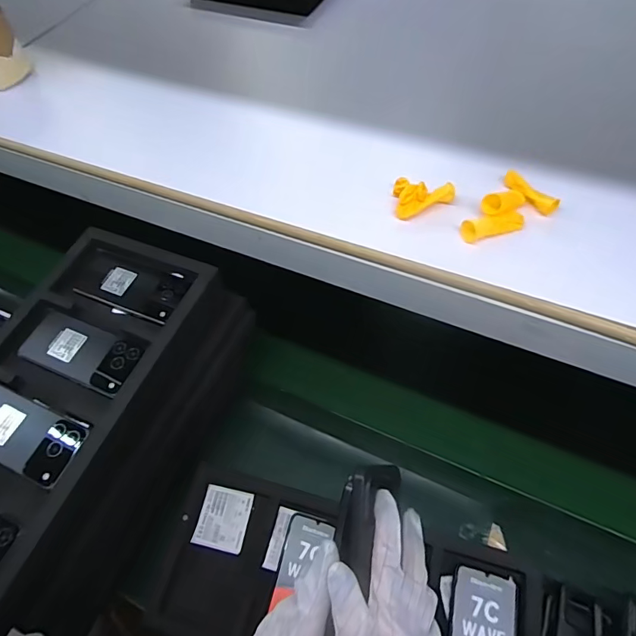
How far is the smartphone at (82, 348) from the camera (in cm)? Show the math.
Edges: (34, 328), (132, 370)
True size parallel to the image plane ≈ 13.3 cm
Apparent size = sqrt((132 - 34)^2 + (370 - 328)^2) = 107 px
Focal length ≈ 450 px
Distance from the camera = focal length * true size / apparent size = 450 * 13.3 / 107 = 55.9 cm
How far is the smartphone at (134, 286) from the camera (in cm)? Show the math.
Edges: (82, 267), (181, 300)
True size parallel to the image plane ≈ 14.1 cm
Apparent size = sqrt((181 - 82)^2 + (300 - 267)^2) = 104 px
Distance from the camera = focal length * true size / apparent size = 450 * 14.1 / 104 = 61.0 cm
